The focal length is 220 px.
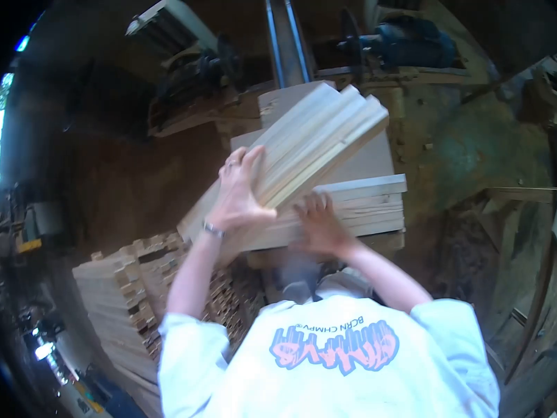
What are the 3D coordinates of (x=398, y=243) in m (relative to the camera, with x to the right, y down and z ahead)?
(0.331, 0.094, 0.520)

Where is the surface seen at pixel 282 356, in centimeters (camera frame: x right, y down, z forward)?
(0.1, 20.5, 24.8)

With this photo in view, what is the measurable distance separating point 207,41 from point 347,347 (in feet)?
3.430

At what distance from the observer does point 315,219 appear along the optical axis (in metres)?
0.471

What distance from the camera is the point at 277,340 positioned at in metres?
0.289

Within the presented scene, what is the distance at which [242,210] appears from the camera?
366mm

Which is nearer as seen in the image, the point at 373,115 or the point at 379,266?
the point at 373,115

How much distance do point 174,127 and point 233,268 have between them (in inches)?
35.26

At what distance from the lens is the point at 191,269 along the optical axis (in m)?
0.349

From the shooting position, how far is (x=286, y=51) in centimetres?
71.6

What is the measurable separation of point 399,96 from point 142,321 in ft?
5.208

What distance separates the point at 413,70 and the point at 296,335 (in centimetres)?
108.0

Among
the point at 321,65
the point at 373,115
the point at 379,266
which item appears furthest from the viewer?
the point at 321,65

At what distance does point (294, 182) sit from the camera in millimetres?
367

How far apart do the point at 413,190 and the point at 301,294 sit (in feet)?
3.570

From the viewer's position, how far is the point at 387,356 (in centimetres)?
20.4

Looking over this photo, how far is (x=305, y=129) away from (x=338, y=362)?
376 mm

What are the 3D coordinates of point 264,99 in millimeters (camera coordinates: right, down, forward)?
(-49, -344, 608)

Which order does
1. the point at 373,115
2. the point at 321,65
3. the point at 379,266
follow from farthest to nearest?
the point at 321,65 > the point at 379,266 > the point at 373,115

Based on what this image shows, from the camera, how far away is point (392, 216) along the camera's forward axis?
480 mm

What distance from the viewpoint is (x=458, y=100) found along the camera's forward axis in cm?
97.2

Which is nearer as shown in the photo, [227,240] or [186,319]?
[186,319]
